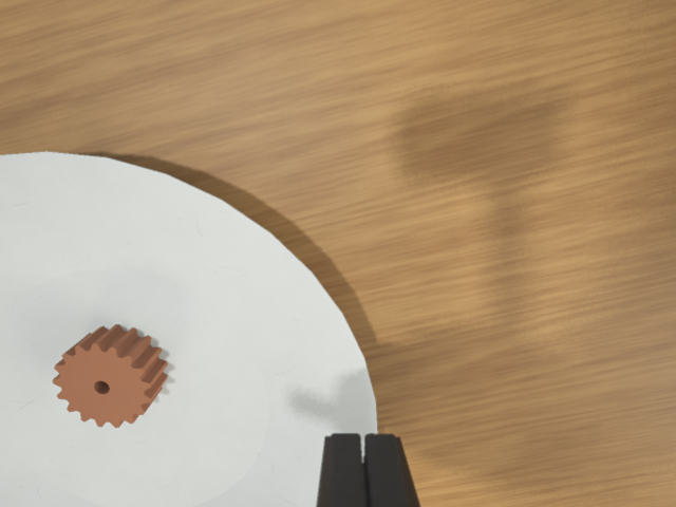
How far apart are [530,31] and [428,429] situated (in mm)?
173

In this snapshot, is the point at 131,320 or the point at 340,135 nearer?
the point at 340,135

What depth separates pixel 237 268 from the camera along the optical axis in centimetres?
15.7

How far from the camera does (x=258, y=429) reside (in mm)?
192

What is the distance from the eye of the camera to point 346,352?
6.21 inches

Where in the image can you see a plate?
(207, 322)

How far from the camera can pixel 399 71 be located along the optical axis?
14.8 centimetres

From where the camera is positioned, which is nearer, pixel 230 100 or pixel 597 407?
pixel 230 100

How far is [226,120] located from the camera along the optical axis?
155mm

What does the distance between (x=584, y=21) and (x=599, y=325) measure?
0.121m

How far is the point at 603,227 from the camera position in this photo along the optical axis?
16.4 centimetres

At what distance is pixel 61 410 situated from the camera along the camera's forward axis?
192 mm

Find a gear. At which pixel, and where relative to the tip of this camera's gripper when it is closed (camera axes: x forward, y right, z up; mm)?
[113,365], offset (43, -98, 18)

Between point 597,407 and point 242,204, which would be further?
point 597,407

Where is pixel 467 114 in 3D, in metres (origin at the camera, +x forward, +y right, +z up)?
(0.152, 0.049, 0.052)

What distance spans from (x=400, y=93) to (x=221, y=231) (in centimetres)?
8.4

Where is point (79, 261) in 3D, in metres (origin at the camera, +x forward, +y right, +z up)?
(0.167, -0.107, -0.003)

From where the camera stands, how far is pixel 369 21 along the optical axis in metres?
0.144

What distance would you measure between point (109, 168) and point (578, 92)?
169 millimetres
